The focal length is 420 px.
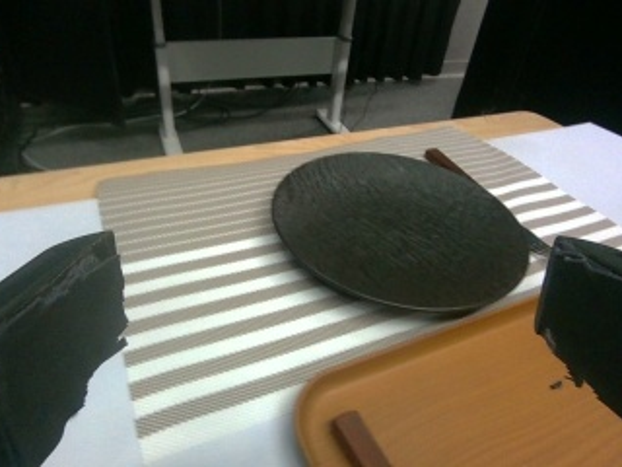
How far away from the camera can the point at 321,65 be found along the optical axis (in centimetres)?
187.7

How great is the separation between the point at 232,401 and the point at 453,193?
28.0cm

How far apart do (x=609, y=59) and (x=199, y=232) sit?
1258 mm

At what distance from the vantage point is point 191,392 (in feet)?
0.78

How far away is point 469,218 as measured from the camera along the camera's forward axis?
0.38 m

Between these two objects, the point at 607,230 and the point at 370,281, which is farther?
the point at 607,230

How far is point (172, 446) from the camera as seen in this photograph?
0.21 metres

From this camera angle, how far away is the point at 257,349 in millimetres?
264

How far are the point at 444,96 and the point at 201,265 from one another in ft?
8.36

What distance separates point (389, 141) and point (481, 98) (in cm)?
119.6

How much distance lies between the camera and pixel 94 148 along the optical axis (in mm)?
1718

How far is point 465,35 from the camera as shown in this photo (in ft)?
8.98

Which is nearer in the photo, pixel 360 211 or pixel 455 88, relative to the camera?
pixel 360 211

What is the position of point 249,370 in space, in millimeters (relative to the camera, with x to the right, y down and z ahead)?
(-37, 82, 251)

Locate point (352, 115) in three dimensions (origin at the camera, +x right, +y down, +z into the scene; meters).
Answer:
(0.213, -0.610, 2.201)

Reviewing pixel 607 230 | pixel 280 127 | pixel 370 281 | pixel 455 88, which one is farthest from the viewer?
pixel 455 88

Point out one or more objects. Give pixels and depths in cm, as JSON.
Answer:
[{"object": "dark plate", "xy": [399, 228], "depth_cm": 36.4}]

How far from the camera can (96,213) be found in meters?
0.35
